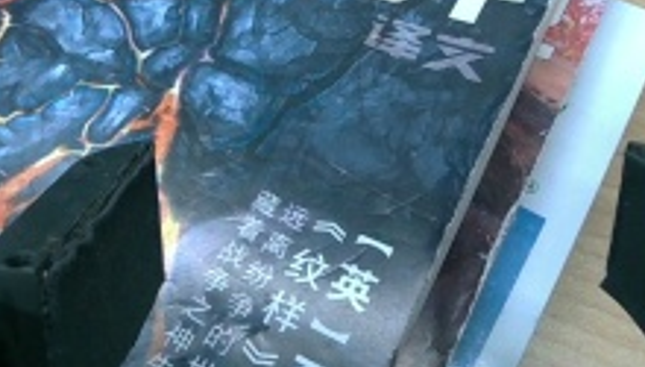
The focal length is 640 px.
The range from the camera to point (x=277, y=110) is 5.3 in.
The camera depth at point (x=329, y=365) is 4.3 in.
Measured point to point, point (x=376, y=271) and point (x=312, y=86) are 1.7 in apart.
From the camera's viewpoint, the closer of point (x=579, y=86) and point (x=376, y=157) is point (x=376, y=157).
The distance from point (x=376, y=157) to point (x=277, y=110) is 0.9 in.
Depth-wise, of point (x=376, y=271) and point (x=312, y=86), the nearer is point (x=376, y=271).
Point (x=329, y=365) lies at a distance from point (x=573, y=236) of about 2.5 in.
Point (x=573, y=236) is at a depth of 5.4 in.
